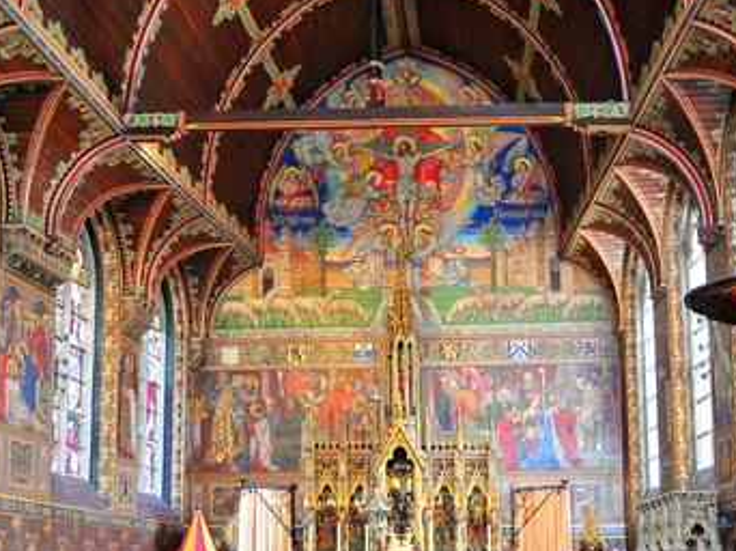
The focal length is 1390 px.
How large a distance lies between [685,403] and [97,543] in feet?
30.1

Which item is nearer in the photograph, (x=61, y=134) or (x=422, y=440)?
(x=61, y=134)

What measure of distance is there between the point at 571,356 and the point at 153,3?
10891 mm

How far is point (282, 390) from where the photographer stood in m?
26.1

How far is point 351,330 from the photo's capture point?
26194 millimetres

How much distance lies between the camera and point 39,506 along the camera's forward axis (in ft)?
63.6

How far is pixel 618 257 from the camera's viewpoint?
82.0ft

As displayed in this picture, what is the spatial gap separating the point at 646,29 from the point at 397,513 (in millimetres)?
10241

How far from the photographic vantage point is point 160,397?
2581 cm

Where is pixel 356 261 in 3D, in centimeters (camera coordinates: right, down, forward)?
(-22, -27, 2658)

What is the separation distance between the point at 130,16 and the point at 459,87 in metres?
10.1

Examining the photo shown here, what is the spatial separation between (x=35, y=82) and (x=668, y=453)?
10.9m

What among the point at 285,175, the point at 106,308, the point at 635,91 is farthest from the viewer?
the point at 285,175

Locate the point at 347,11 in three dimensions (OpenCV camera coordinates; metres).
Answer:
(-0.36, -4.70, 24.82)

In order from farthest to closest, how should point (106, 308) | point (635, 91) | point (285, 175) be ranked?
point (285, 175) > point (106, 308) > point (635, 91)

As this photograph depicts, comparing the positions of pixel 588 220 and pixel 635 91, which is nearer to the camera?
pixel 635 91

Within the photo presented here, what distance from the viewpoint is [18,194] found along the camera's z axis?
732 inches

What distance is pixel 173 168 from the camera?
2151 cm

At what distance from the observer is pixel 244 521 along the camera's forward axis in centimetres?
2377

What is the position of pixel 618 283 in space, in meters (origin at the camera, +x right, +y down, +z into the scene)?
(4.54, 0.14, 24.96)

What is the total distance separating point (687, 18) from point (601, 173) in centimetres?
654

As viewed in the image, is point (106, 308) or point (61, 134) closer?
point (61, 134)

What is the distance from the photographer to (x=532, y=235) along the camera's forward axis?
26.4 metres
